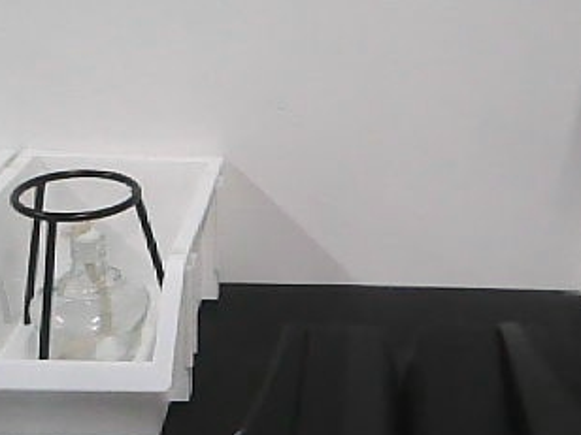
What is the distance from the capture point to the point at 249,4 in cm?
70.2

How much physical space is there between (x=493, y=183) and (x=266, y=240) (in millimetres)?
193

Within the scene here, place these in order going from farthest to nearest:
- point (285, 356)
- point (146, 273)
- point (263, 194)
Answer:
1. point (263, 194)
2. point (146, 273)
3. point (285, 356)

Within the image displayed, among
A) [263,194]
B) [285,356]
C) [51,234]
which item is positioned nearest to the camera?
[285,356]

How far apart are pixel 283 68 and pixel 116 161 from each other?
15.1 cm

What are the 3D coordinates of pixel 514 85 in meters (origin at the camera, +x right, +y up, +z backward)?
(0.175, 0.104, -0.717)

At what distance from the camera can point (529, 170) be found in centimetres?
74.5

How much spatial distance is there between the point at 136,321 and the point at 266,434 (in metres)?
0.59

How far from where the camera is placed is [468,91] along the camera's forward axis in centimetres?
72.1

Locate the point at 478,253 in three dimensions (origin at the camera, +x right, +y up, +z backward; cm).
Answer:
(15.7, -3.1, -77.7)

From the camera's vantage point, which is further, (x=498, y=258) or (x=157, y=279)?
(x=498, y=258)

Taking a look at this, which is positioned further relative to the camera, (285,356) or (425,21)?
(425,21)

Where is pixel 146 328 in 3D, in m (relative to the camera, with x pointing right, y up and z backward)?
(-0.100, -0.077, -0.676)

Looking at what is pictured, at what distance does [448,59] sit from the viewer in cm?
71.1

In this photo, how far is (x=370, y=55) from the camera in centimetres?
71.3

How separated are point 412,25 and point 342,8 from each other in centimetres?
5.5

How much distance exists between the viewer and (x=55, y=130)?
2.464ft

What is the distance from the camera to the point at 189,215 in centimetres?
65.1

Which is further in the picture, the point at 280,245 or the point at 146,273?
the point at 280,245

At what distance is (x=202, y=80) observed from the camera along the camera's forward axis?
728 millimetres

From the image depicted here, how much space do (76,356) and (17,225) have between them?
0.12 meters

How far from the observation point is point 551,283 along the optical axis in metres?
0.79

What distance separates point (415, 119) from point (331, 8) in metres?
0.11
